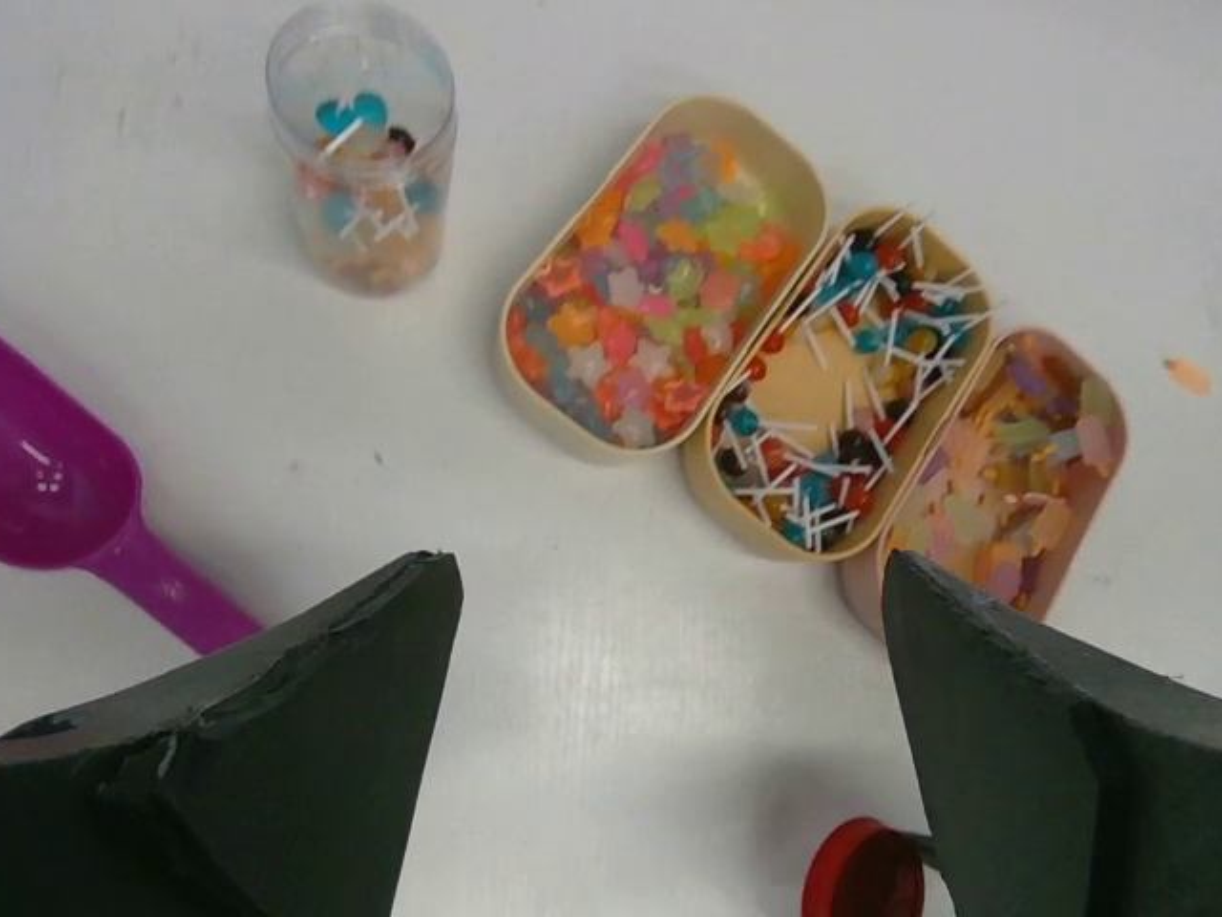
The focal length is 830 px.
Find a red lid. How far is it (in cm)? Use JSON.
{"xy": [863, 879], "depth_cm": 34.7}
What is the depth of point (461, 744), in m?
0.36
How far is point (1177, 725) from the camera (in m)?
0.07
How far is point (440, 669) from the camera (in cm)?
14.1
